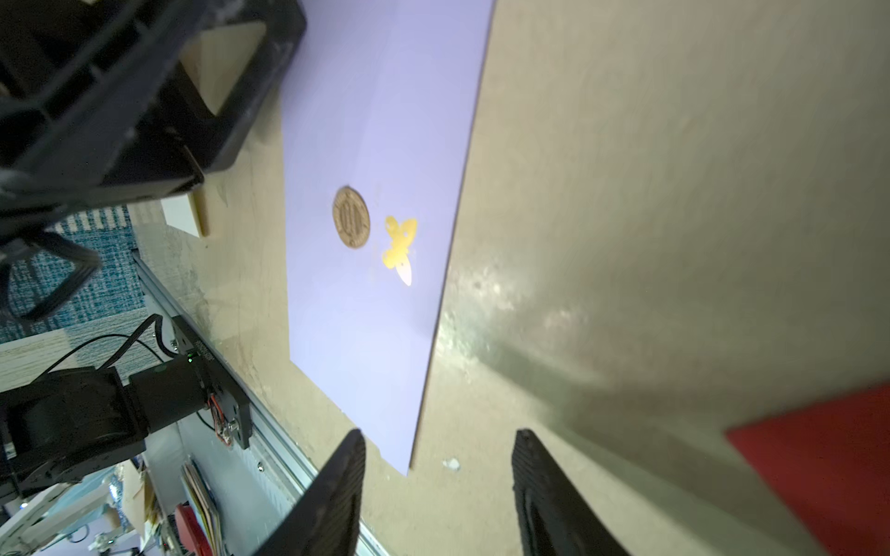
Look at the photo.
Should the end effector go left or right so it's aligned with the round gold sticker? -> left
What's the camera depth reading for the round gold sticker? I need it in cm. -> 14.0cm
For the tool to point directly at the round gold sticker, does it move up or down in the camera picture? -> up
